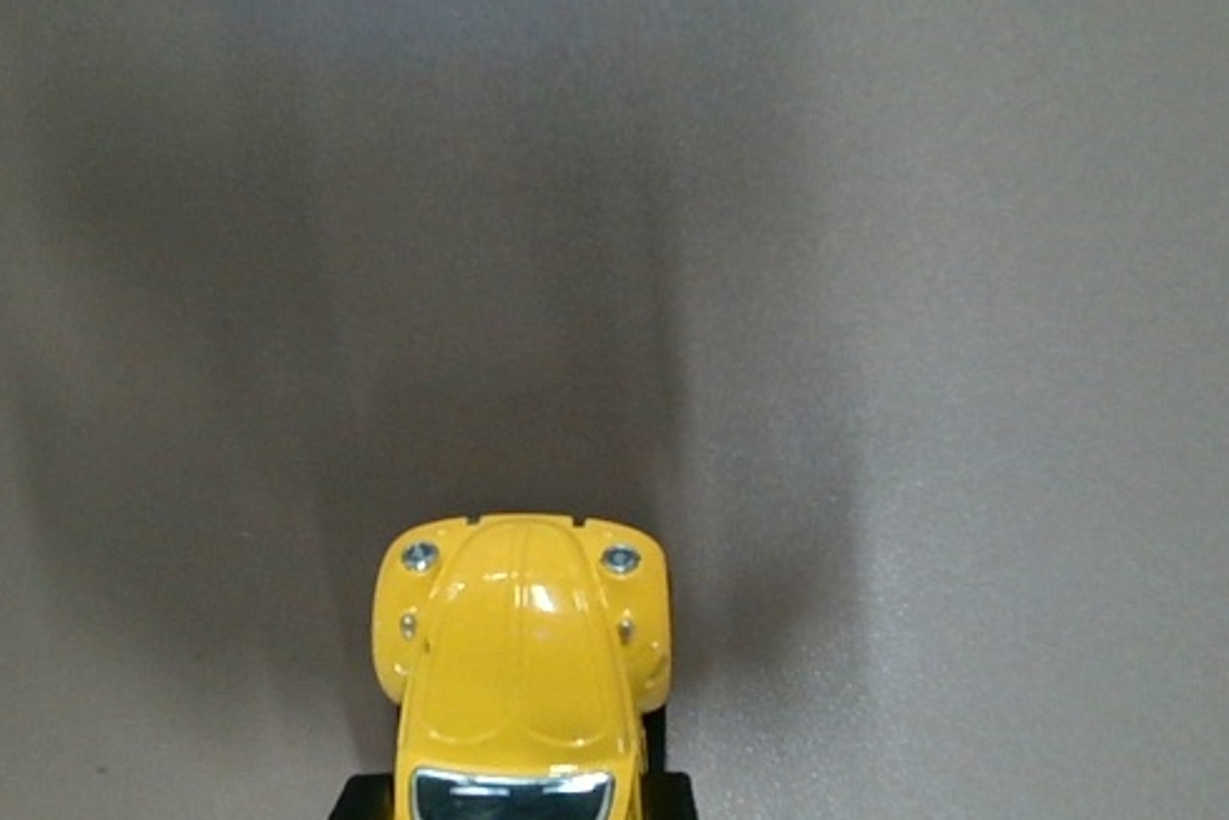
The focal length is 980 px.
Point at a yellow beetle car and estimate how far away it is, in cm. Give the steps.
Location: (518, 625)
Edges: (395, 789), (639, 789)
Apparent size = 639 - 395 = 244 px
Actual size ≈ 3.4 cm
Depth = focal length · actual size / apparent size = 980 · 3.4 / 244 = 13.7 cm
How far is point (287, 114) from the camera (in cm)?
15.9
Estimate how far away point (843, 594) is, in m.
0.166
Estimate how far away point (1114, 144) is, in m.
0.153
